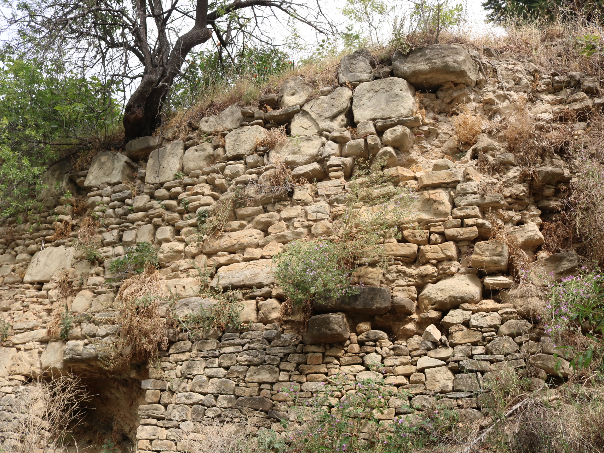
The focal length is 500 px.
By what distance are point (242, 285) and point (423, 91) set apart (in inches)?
116

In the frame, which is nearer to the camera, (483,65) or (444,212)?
(444,212)

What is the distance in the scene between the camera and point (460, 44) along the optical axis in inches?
219

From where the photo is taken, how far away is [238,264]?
5.28 m

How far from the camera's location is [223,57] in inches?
331

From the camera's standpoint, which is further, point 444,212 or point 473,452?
point 444,212

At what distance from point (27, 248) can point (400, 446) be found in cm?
555

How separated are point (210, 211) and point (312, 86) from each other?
75.0 inches

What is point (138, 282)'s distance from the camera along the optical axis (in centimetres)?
559

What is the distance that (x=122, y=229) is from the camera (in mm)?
6228

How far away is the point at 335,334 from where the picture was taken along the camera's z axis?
4284mm

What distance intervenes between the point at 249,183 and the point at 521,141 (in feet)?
9.46

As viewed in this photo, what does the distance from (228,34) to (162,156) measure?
2838mm

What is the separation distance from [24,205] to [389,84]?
202 inches

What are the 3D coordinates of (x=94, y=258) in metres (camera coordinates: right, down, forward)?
(-2.56, 0.39, 6.15)

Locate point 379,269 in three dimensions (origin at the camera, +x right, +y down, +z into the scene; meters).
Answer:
(0.72, 0.40, 4.56)

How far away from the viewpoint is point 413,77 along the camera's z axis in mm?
5448

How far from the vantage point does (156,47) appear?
23.9 ft

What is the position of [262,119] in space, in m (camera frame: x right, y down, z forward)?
(-0.47, -1.29, 5.97)

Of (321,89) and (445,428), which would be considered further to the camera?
(321,89)

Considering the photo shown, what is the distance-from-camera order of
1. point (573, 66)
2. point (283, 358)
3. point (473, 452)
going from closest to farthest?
point (473, 452), point (283, 358), point (573, 66)

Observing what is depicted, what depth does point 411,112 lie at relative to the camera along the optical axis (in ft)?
17.2

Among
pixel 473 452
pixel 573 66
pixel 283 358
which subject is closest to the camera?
pixel 473 452
